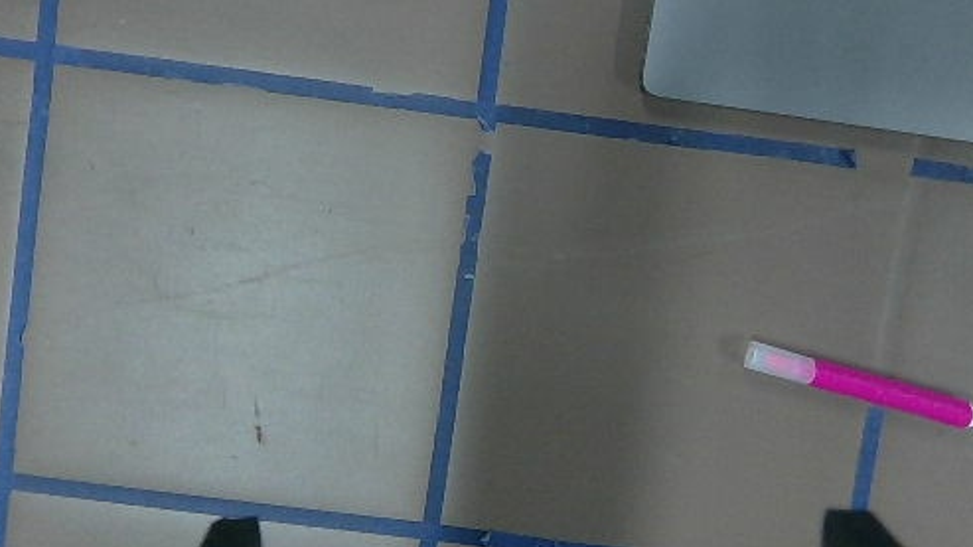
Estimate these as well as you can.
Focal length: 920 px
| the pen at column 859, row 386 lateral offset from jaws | 0.202 m to the right |
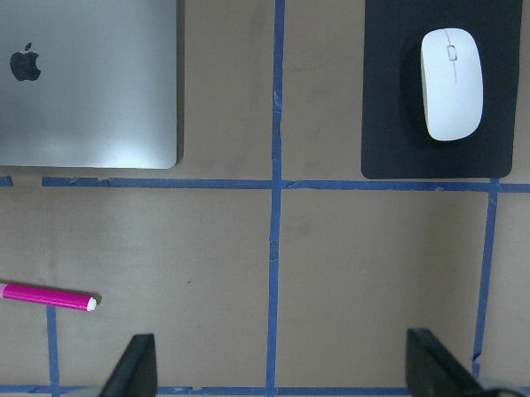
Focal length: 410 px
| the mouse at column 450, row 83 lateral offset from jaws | 0.188 m to the right |
